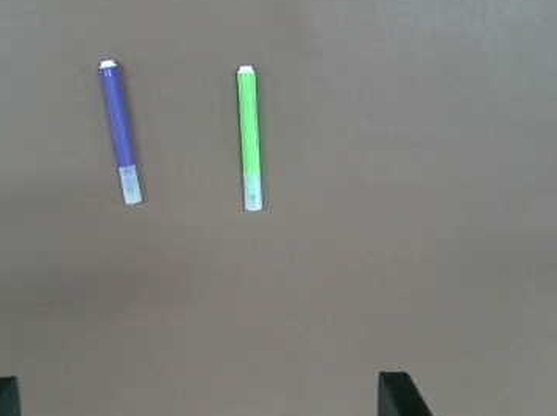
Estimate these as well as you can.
TCP to the green pen near [244, 77] along tool axis:
15.4 inches
L/R of the green pen near [244, 77] w.r.t. gripper:
Right
gripper lateral delta to the purple pen near [108, 69]:
Left: 4.3 inches
TCP advance needed to reach the purple pen near [108, 69]:
15.4 inches
the green pen near [244, 77] vertical offset from gripper line, tool frame:
Up: 4.0 inches
